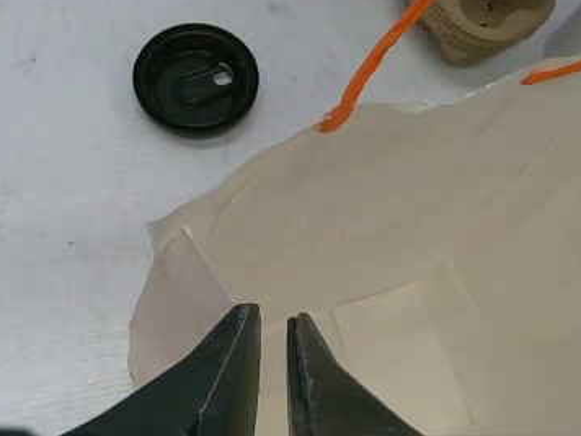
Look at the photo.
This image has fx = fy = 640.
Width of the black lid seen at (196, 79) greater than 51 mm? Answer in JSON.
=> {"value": true}
